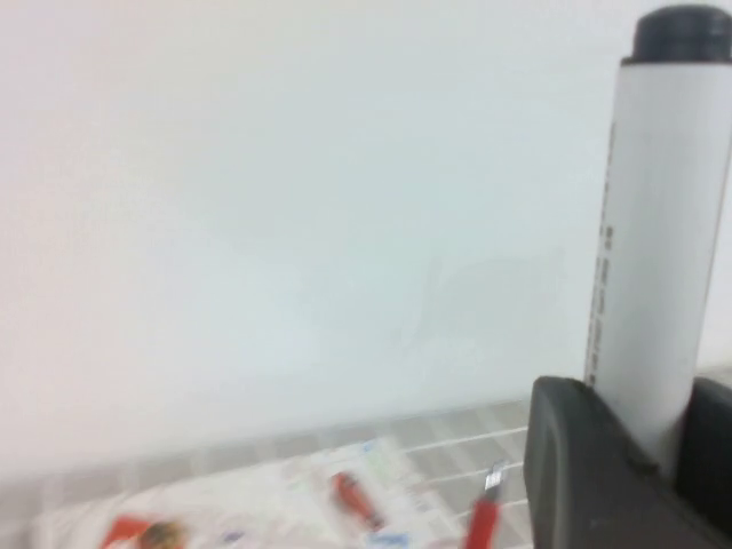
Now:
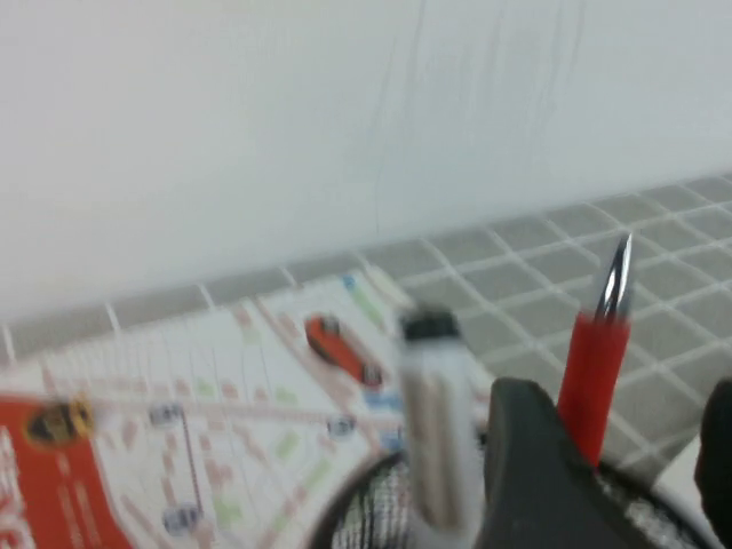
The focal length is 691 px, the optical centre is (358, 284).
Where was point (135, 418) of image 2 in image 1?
[213, 538]
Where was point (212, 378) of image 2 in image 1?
[265, 513]
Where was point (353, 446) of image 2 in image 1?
out of view
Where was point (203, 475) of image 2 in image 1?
out of view
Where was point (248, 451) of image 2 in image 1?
out of view
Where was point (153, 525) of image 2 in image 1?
out of view
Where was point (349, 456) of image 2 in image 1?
out of view
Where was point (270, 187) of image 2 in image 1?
[316, 377]
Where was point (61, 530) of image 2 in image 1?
out of view
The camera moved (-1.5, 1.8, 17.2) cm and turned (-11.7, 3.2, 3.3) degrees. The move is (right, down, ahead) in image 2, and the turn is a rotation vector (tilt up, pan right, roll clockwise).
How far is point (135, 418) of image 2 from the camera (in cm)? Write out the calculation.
In image 1: (213, 538)
Lens distortion: small
Without the rotation = (213, 538) rotated by (11.7, -3.2, -3.3) degrees = (191, 398)
Disparity in x = 191 - 135 = 56 px
Pixels from centre = 191 - 358 = -167 px
Depth = (focal length · move right - pixels from centre · move ahead) / disparity = (691 · (-1.5) - (-167) · 17.2) / 56 = (-1036.5 - (-2872.4)) / 56 = 1835.9 / 56 = 32.8 cm
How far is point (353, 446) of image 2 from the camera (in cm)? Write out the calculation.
In image 1: out of view, so can't triangulate
Estimated depth ≈ 31.8 cm
